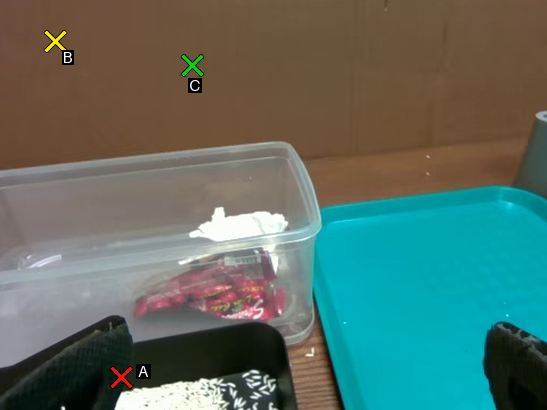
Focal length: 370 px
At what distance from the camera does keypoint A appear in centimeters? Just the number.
9.5
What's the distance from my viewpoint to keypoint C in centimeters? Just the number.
54.8
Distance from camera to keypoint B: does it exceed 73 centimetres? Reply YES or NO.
NO
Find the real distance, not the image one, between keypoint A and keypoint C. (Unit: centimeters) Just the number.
52.1
